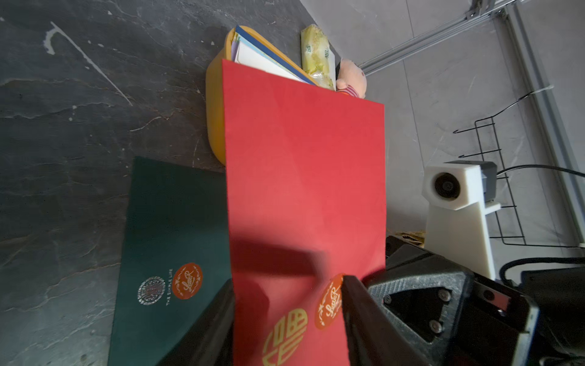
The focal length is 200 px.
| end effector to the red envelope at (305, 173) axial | 2.5 cm. |
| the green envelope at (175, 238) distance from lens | 20.0 cm. |
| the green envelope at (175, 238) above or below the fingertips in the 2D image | Above. |
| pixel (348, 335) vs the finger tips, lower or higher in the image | Lower. |
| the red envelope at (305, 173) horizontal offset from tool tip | 0.7 cm to the right. |
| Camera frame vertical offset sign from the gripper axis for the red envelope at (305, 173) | Up. |
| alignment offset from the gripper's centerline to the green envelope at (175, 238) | 11.4 cm to the left and 5.4 cm down. |
